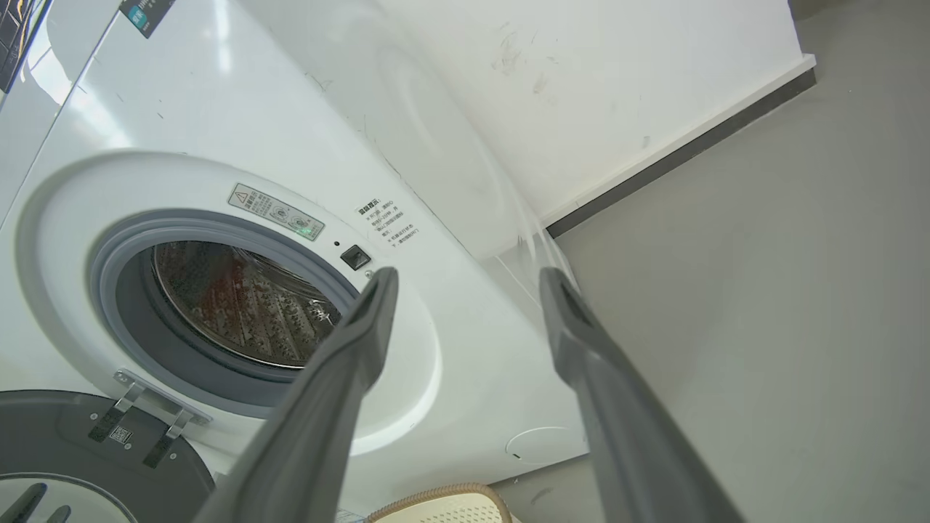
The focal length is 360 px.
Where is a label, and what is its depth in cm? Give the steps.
Position in the image: (247, 198)
Edge pixels: (233, 192), (320, 231)
Size in pixels = √((320 − 233)² + (231 − 192)²) = 95 px
Physical size ≈ 8.1 cm
Distance from the camera = focal length × physical size / size in pixels = 360 × 8.1 / 95 = 30.7 cm
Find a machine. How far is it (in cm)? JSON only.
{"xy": [247, 158], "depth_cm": 27.6}
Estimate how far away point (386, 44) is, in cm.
47.5
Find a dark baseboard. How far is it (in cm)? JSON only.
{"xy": [805, 80], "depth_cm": 75.4}
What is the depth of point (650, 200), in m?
0.866
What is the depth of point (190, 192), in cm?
31.4
